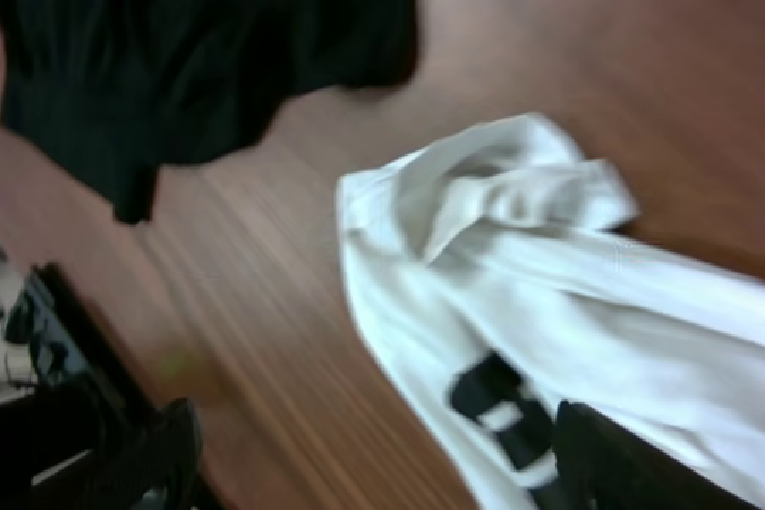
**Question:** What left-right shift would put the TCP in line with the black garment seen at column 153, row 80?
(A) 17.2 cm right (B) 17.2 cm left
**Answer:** B

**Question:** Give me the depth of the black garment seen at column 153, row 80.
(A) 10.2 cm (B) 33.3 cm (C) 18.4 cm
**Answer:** B

